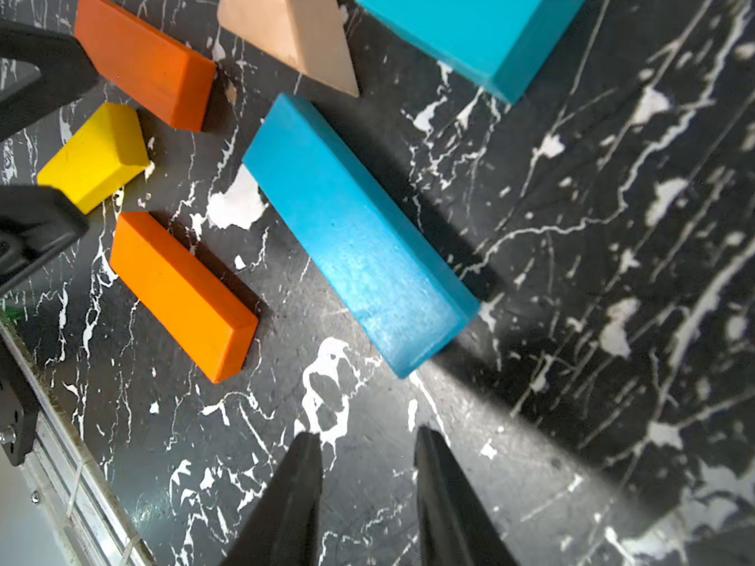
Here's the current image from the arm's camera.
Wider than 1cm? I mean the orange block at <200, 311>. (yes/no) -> yes
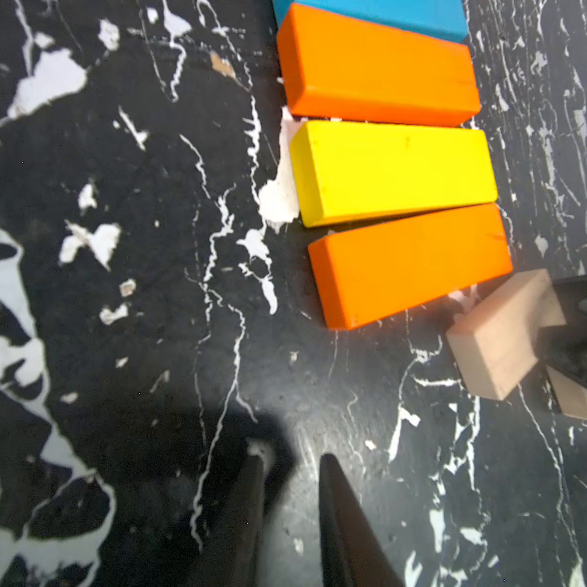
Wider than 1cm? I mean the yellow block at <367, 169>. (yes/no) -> yes
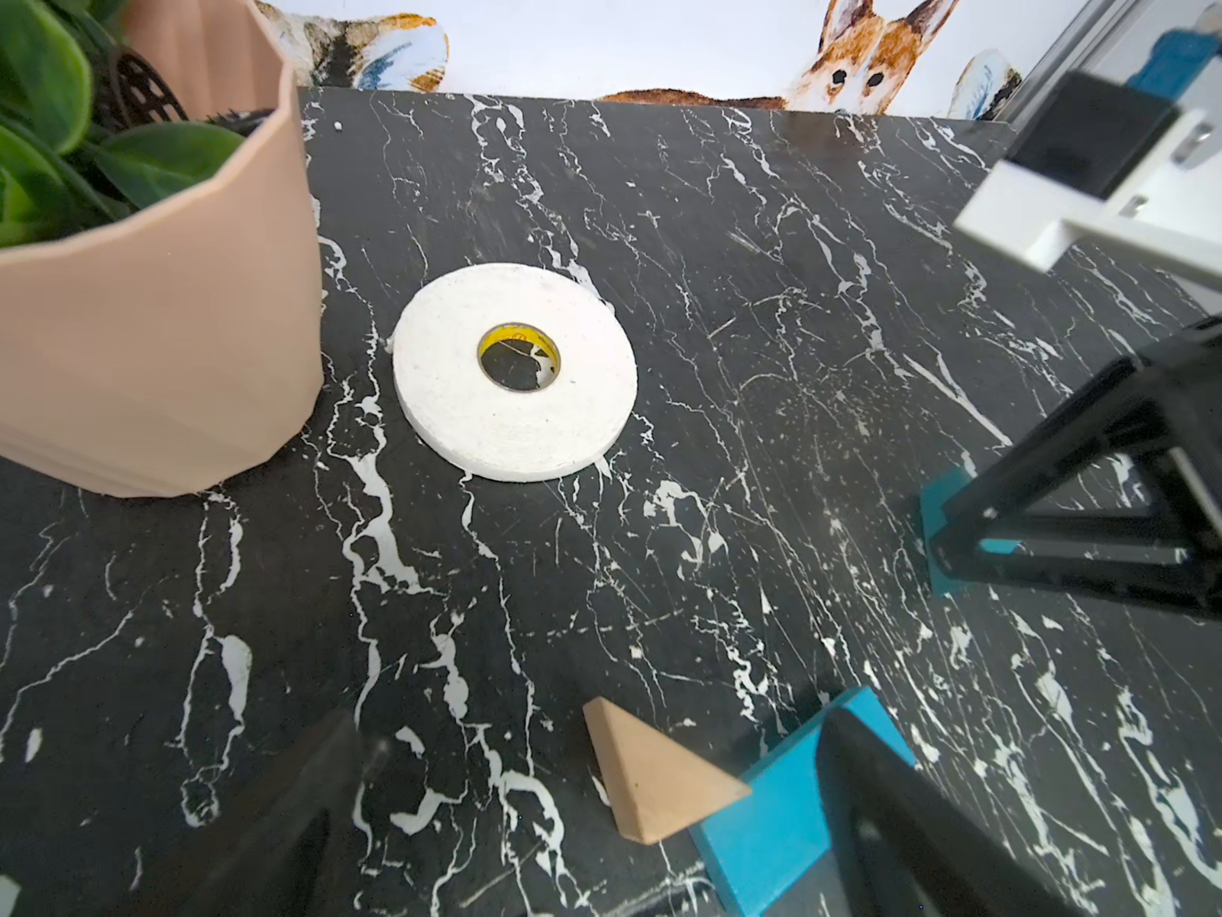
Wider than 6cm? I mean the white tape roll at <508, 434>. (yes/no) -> yes
